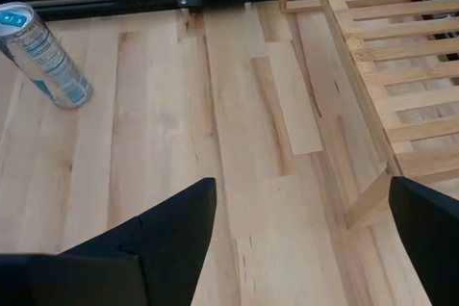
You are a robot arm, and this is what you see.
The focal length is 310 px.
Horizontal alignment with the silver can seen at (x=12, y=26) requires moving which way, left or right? From what I can see, left.
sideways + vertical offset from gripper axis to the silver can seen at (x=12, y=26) Move 11.1 inches to the left and 1.9 inches up.
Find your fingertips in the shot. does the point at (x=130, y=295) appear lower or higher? The point at (x=130, y=295) is lower in the shot.
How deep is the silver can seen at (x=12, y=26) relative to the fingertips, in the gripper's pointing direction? About 9.4 inches.
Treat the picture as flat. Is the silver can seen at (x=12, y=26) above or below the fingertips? In the picture, the silver can seen at (x=12, y=26) is above the fingertips.
